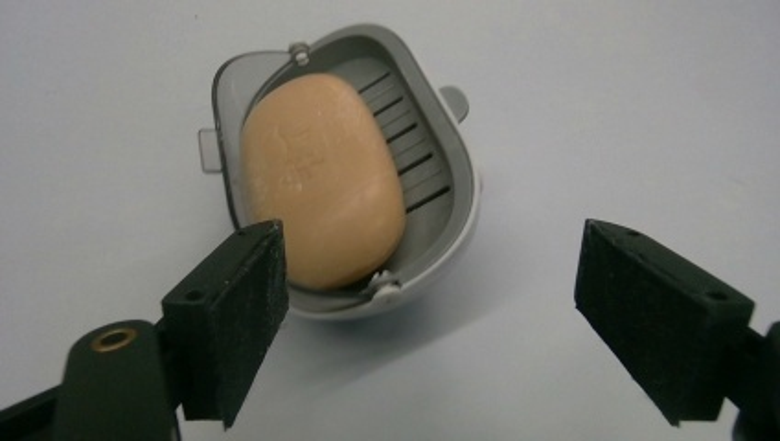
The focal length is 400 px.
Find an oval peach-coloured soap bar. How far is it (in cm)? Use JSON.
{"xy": [321, 180], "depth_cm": 13.7}
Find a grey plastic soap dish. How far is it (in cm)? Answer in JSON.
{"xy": [361, 54], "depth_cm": 18.6}
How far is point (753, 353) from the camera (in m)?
0.064
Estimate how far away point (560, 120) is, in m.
0.229
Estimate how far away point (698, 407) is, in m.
0.068
